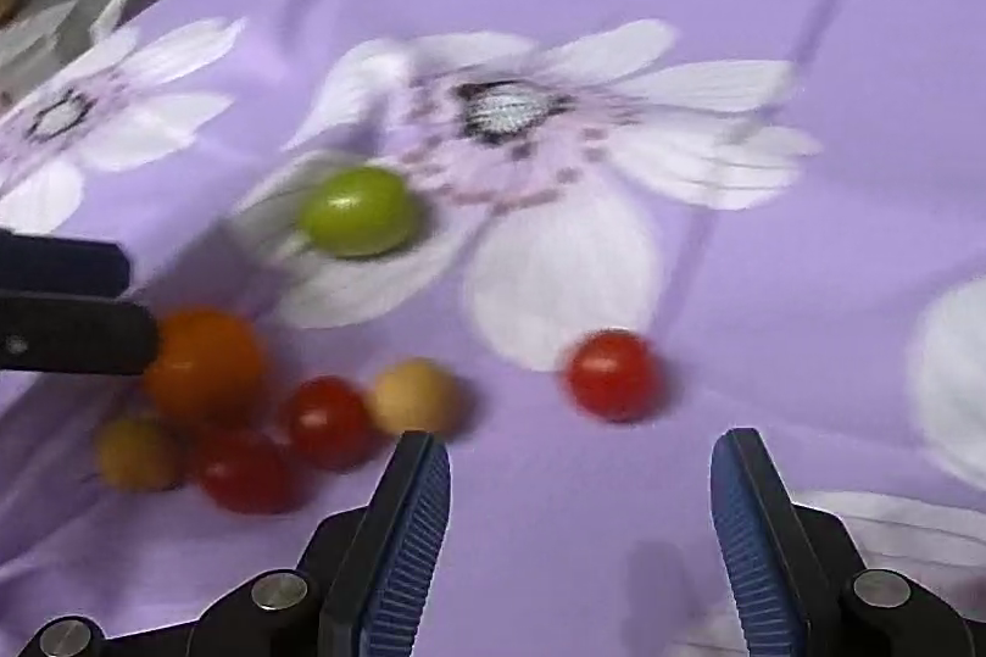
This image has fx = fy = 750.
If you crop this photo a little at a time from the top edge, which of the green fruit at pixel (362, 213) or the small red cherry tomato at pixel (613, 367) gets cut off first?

the green fruit

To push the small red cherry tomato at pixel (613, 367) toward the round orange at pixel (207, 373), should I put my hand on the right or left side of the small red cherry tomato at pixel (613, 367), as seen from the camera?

right

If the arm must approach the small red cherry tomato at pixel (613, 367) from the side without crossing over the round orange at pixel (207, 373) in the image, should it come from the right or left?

right

